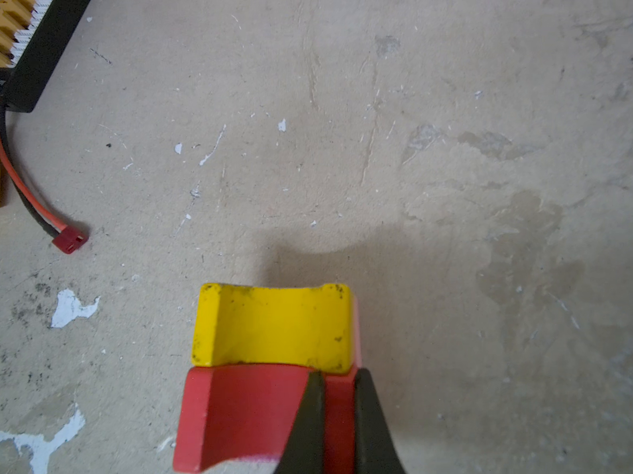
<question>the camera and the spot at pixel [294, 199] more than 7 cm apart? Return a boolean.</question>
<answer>true</answer>
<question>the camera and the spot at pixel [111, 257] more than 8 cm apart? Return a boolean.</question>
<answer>true</answer>
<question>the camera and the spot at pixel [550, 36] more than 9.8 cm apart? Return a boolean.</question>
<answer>true</answer>
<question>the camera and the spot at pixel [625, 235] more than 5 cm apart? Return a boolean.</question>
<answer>true</answer>
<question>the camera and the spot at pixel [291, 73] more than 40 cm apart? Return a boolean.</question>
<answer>false</answer>
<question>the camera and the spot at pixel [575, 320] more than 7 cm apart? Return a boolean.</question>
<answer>true</answer>
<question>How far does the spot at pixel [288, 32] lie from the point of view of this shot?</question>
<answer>about 19.3 cm</answer>
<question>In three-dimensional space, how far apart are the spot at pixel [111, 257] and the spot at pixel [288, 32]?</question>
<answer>about 18.3 cm</answer>
